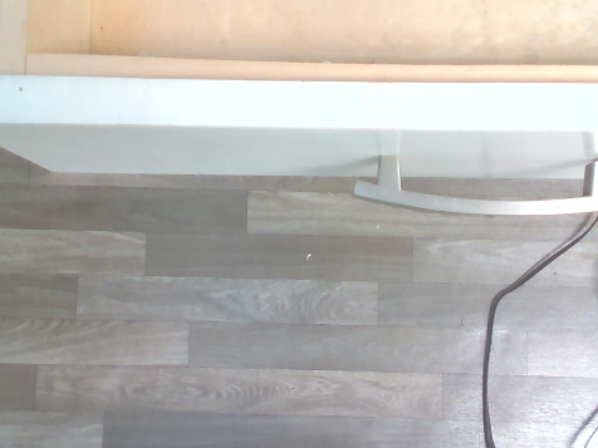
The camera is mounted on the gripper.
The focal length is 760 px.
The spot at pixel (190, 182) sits 114.1 centimeters from the camera.
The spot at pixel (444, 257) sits 112.1 centimeters from the camera.
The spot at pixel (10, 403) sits 112.3 centimeters from the camera.
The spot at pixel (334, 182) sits 113.2 centimeters from the camera.
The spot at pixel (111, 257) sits 113.5 centimeters from the camera.
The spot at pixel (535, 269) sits 111.6 centimeters from the camera.
